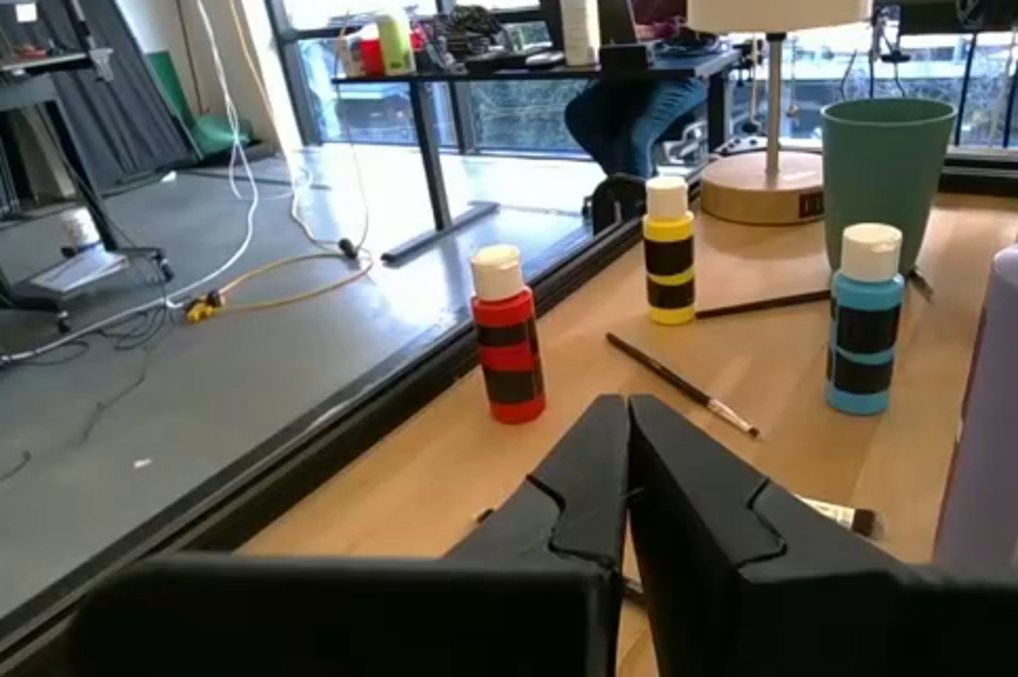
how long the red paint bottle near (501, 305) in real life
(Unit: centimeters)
10.2
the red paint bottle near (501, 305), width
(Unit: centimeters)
3.1
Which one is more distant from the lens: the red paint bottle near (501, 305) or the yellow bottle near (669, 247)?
yellow bottle
